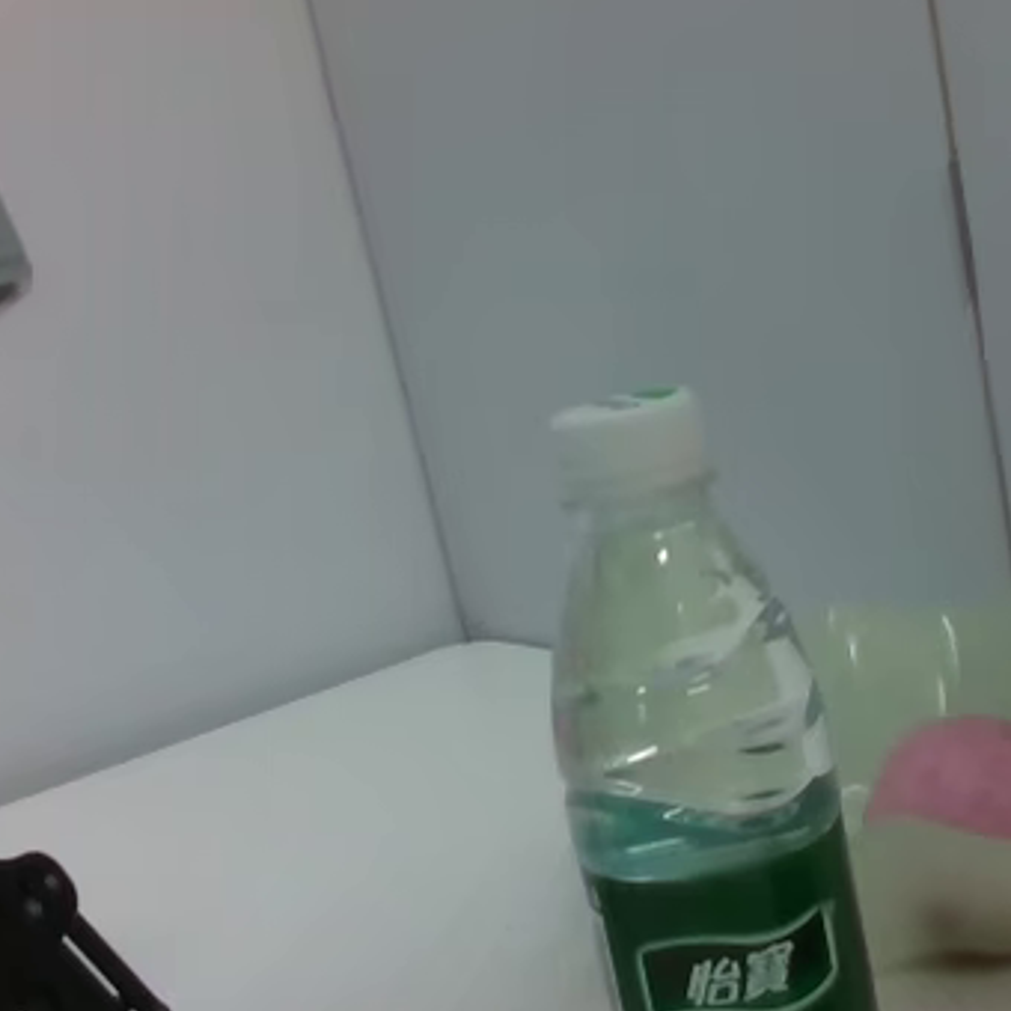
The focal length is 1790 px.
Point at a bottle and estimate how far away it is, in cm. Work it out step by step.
Location: (688, 721)
Edge pixels: (572, 832), (834, 778)
Apparent size = sqrt((834 - 572)**2 + (832 - 778)**2) = 268 px
True size ~ 5.7 cm
Depth = focal length * true size / apparent size = 1790 * 5.7 / 268 = 38.1 cm
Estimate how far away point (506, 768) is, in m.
0.74
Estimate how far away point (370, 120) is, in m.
0.89
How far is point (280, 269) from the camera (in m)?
0.91
